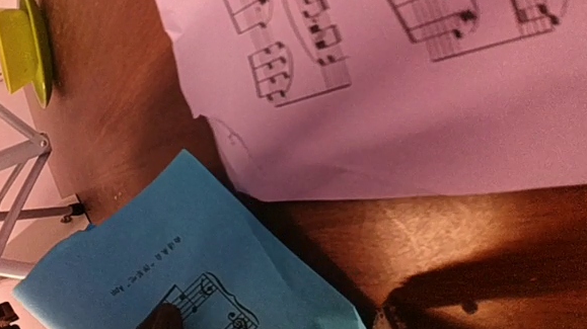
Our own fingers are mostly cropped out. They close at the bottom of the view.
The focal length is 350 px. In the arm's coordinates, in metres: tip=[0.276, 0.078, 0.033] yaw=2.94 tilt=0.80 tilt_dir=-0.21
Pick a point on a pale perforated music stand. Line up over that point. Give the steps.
Pale perforated music stand: at (14, 157)
Where the gripper would land: (314, 290)
Error right in the picture ≈ -0.301 m
Error up in the picture ≈ -0.033 m (measured in the arm's xy plane; from this camera angle, the point appears above the landing spot)
Picture right, in the arm's axes = (cos(yaw), sin(yaw)) = (cos(2.94), sin(2.94)) = (-0.980, 0.200)
Picture up, in the arm's axes = (-sin(yaw), cos(yaw)) = (-0.200, -0.980)
Move = error right · picture right + error up · picture up = -0.301 · (-0.980, 0.200) + (-0.033) · (-0.200, -0.980) = (0.302, -0.028) m
Goal = tip + move = (0.276, 0.078) + (0.302, -0.028) = (0.578, 0.050) m
Distance to move = √(0.302² + (-0.028)²) = 0.303 m
Already lined up (within 0.02 m)? 0.303 ≥ 0.02, so no
